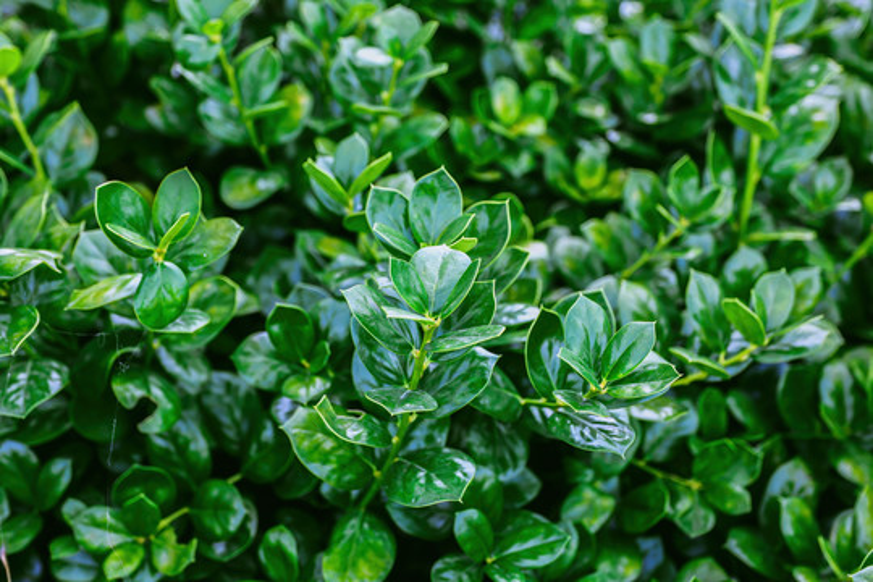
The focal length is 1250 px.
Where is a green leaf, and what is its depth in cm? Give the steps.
Pixel: (429, 477)
Edge pixels: (385, 485), (474, 469)
Size in pixels = sqrt((474 - 385)^2 + (485 - 469)^2) = 90 px
Physical size: about 4.1 cm
Depth = focal length * physical size / size in pixels = 1250 * 4.1 / 90 = 56.9 cm
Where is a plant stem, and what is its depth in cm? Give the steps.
Pixel: (759, 109)
Edge pixels: (742, 241), (775, 2)
Size in pixels = sqrt((775 - 742)^2 + (241 - 2)^2) = 241 px
Physical size: about 13.9 cm
Depth = focal length * physical size / size in pixels = 1250 * 13.9 / 241 = 72.1 cm
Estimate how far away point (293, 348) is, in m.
0.614
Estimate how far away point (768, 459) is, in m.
0.691
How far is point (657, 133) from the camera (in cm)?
78.6
